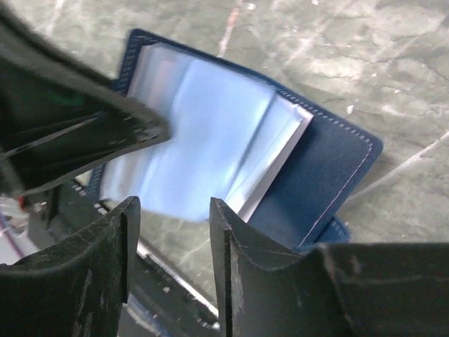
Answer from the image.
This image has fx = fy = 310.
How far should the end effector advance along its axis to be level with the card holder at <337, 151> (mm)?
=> 18mm forward.
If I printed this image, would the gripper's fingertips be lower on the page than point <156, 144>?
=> Yes.
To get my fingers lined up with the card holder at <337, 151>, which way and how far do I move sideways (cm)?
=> Roughly 7.8cm to the right.
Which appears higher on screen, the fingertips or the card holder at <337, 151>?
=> The card holder at <337, 151> is higher in the photo.
